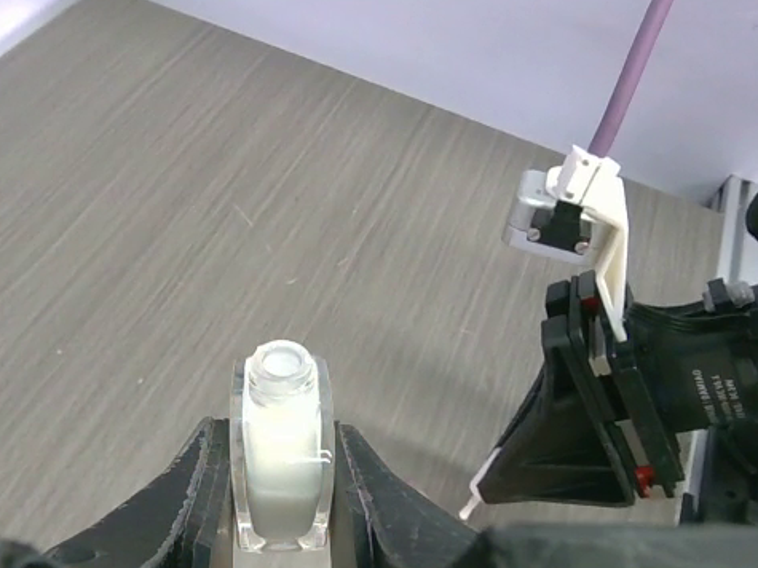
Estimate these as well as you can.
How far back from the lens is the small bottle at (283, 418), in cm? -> Looks like 11.8 cm.
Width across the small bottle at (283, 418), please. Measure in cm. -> The small bottle at (283, 418): about 1.9 cm.
